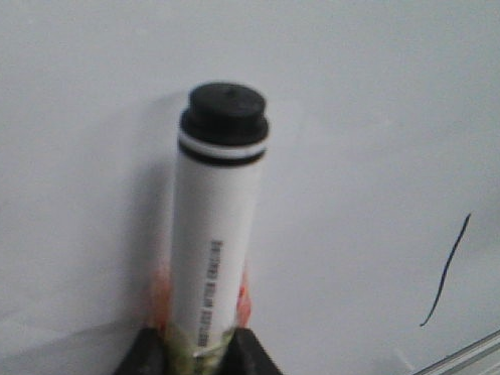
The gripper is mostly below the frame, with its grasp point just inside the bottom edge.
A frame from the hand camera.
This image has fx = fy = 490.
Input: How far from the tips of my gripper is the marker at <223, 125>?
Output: 2.5 in in a straight line.
